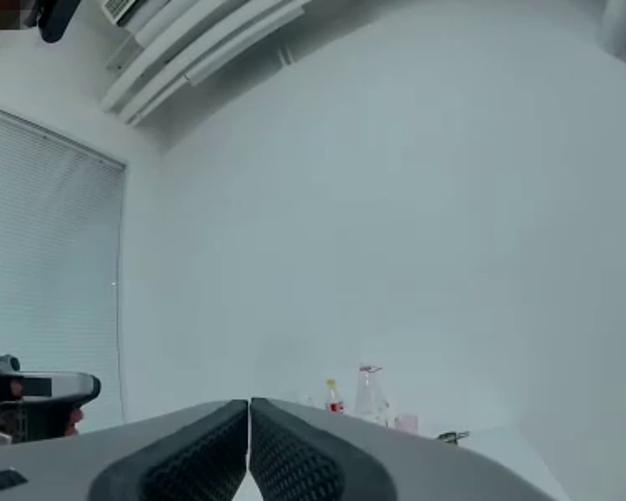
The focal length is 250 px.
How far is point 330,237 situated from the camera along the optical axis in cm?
102.6

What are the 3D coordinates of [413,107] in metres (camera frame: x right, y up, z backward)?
(0.447, 0.606, -1.021)

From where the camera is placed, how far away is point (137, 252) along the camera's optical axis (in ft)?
4.239

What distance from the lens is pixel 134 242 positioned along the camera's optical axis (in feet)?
4.231

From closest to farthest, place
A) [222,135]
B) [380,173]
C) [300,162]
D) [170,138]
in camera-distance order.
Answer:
[380,173] → [300,162] → [222,135] → [170,138]

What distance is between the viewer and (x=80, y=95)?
111.6cm

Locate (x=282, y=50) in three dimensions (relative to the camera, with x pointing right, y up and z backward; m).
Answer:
(-0.139, 1.327, -1.454)

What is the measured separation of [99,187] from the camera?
117.1 cm

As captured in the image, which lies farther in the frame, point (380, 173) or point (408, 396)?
point (380, 173)

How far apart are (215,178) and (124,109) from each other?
3.113 ft

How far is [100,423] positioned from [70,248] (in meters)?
0.950

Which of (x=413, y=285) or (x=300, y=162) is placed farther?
(x=300, y=162)

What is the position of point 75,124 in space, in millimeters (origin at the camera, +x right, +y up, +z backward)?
(-1430, 867, -1069)

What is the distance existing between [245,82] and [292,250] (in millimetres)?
1274

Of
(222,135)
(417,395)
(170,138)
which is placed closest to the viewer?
(417,395)

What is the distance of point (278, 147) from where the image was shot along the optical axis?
124.9 centimetres

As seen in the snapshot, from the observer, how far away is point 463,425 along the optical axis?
2.250 ft

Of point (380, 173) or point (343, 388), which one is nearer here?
point (343, 388)

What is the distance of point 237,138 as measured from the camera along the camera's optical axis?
4.589 ft

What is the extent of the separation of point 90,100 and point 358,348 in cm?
220.6

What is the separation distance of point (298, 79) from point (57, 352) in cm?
193.3

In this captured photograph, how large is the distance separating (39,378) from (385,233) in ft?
3.231

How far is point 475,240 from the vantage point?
826 millimetres
